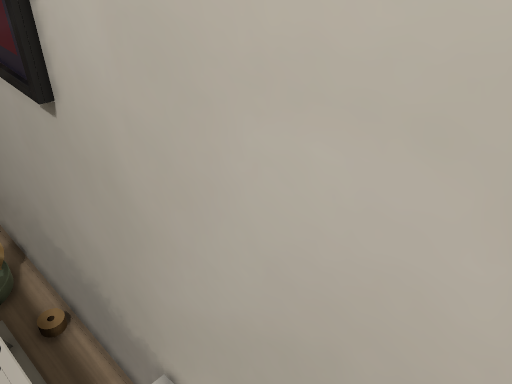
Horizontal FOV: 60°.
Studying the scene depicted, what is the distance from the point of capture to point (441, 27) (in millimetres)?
191

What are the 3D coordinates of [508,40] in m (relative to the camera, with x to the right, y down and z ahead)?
(0.100, -0.060, 0.175)

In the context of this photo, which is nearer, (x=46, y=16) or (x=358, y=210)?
(x=358, y=210)

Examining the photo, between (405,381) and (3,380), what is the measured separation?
0.574 m

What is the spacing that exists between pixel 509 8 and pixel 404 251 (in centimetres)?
13.6

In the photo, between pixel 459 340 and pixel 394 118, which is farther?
pixel 459 340

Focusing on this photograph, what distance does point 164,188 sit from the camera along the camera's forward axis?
0.439 metres

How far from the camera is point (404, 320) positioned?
27.8 cm

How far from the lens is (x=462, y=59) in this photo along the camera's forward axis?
19.0cm

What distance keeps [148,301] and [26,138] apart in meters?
0.341

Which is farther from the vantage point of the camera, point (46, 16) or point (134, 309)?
point (134, 309)

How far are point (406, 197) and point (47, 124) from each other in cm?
53.4

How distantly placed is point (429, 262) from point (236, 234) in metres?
0.174

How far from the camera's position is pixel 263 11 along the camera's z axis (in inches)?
10.14

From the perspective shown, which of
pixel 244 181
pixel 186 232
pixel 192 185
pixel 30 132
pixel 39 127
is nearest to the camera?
pixel 244 181

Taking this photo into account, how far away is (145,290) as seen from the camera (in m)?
0.602

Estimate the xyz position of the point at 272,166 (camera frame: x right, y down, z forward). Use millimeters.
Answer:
(12, -18, 308)

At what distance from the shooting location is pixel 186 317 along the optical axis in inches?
21.08

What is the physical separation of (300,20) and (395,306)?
0.596 ft

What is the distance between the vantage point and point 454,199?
0.720 ft

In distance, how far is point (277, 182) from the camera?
31.1 centimetres

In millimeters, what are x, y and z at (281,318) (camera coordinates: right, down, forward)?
(22, 109, 381)

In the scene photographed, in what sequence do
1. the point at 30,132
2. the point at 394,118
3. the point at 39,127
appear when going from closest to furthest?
the point at 394,118 < the point at 39,127 < the point at 30,132
